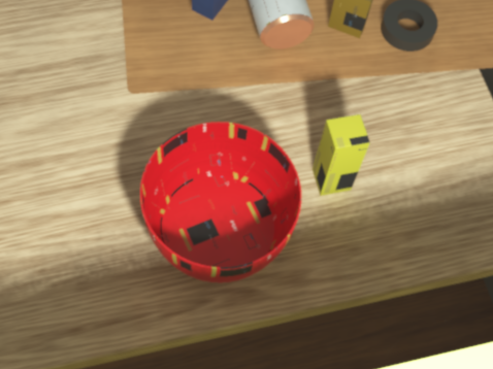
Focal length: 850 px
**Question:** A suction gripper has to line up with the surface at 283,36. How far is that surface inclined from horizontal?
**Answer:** 90°.

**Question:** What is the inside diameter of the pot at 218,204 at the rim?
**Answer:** 0.158 m.

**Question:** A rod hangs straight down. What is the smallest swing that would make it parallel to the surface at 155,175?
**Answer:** 8°.

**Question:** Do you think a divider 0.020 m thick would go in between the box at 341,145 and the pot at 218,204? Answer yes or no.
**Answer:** Yes.

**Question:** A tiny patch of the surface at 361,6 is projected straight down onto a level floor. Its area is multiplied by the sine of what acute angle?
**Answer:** 0°.

